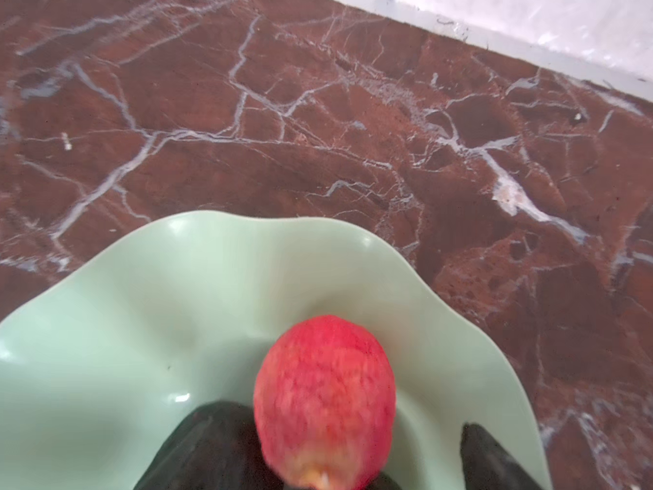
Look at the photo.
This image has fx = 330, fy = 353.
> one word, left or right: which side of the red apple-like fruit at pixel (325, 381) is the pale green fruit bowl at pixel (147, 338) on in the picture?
Left
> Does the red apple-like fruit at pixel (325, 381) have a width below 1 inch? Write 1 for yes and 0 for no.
0
